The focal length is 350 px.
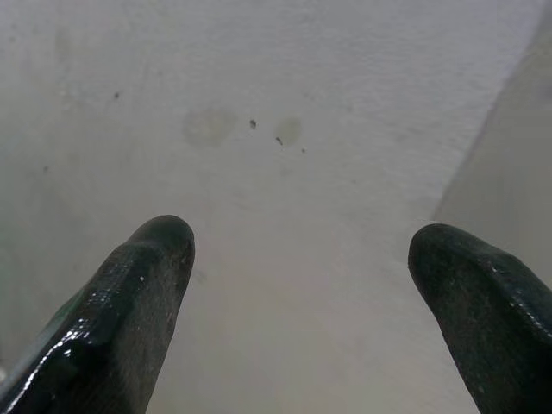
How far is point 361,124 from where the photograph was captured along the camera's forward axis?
283 mm

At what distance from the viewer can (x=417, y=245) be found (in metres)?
0.099

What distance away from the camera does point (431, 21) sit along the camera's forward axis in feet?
0.803

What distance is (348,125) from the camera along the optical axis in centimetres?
29.0

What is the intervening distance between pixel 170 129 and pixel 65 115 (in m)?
0.258

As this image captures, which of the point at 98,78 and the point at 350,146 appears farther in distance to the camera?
the point at 98,78

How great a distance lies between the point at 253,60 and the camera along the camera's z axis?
0.335 metres

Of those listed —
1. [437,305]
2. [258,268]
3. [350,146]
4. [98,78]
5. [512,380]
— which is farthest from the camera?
[98,78]

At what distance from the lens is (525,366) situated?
2.40 inches

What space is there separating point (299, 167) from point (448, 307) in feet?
0.806

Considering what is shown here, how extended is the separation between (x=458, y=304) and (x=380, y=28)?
0.246 meters

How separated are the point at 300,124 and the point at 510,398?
10.82 inches

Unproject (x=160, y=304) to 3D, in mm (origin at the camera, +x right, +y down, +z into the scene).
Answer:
(-27, 21, 77)

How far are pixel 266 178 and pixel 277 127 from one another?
50 mm

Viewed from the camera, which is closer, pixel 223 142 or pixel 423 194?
pixel 423 194

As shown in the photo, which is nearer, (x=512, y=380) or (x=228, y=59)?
(x=512, y=380)

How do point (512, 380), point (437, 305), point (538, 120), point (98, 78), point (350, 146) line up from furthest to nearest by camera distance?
1. point (98, 78)
2. point (350, 146)
3. point (538, 120)
4. point (437, 305)
5. point (512, 380)

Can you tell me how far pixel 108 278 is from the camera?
0.066 metres

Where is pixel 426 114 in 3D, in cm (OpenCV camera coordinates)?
(10.5, -6.9, 25.5)

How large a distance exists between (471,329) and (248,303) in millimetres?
322

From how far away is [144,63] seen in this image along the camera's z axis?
42.6 cm

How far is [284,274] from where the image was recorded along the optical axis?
34.7cm

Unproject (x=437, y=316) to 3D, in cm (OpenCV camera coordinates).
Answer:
(4.0, 2.8, 9.0)
